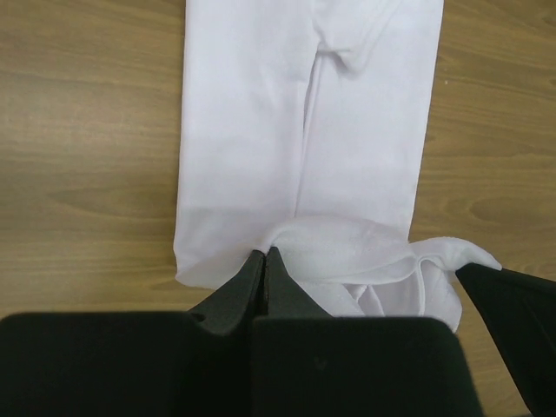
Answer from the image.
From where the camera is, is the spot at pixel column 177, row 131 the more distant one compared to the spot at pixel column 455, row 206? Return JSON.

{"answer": false}

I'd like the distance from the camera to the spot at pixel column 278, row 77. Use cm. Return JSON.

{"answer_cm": 26.9}

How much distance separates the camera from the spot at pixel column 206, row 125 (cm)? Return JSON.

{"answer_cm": 25.8}

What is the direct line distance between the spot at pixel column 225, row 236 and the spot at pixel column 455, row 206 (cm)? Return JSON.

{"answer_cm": 23.5}

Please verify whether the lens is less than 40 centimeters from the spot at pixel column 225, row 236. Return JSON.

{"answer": true}

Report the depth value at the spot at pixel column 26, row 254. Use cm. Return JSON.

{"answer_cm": 23.3}

